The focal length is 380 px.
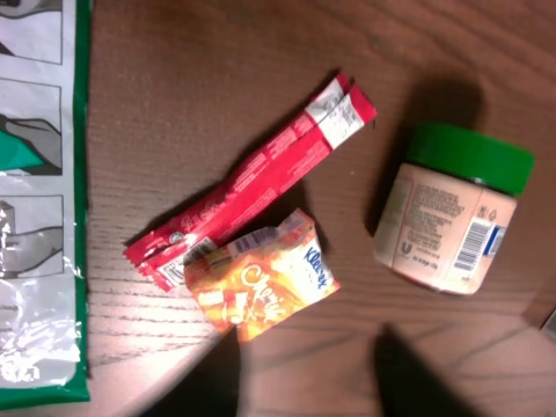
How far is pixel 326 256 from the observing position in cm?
24.3

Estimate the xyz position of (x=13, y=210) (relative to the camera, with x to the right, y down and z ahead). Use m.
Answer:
(-0.113, 0.001, 0.170)

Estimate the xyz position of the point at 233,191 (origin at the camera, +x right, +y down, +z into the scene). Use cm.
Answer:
(-2.3, -0.9, 19.8)

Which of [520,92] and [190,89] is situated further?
[520,92]

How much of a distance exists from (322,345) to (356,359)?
34 mm

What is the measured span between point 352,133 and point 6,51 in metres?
0.166

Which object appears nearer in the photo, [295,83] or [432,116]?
[295,83]

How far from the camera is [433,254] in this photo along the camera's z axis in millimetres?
190

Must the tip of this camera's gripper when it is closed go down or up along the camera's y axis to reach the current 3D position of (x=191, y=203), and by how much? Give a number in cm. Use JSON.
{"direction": "up", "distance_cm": 3.7}

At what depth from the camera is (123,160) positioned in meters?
0.192

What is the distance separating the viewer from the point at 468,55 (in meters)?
0.229

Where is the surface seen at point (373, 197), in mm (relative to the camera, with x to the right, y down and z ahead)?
(62, -7, 239)

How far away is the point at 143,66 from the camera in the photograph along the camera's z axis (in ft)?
0.598

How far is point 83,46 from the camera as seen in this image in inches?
6.61

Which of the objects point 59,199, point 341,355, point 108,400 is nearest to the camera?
point 59,199

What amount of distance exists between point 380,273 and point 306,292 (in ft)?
0.259

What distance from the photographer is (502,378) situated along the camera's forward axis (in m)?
0.337

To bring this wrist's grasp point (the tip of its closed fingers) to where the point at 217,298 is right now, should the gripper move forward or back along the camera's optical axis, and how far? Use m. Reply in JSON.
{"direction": "forward", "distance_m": 0.095}

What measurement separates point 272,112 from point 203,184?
0.054m

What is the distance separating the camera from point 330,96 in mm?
203

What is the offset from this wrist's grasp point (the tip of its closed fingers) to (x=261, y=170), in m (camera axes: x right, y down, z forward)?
(-0.015, -0.054, 0.105)

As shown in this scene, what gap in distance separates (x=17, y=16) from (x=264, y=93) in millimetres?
106

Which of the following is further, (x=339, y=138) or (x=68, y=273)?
(x=339, y=138)

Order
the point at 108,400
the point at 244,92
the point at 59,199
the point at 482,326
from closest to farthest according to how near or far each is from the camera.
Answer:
the point at 59,199
the point at 244,92
the point at 108,400
the point at 482,326

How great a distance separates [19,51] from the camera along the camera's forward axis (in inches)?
6.14

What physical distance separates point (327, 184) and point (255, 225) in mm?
50

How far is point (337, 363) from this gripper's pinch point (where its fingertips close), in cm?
19.8
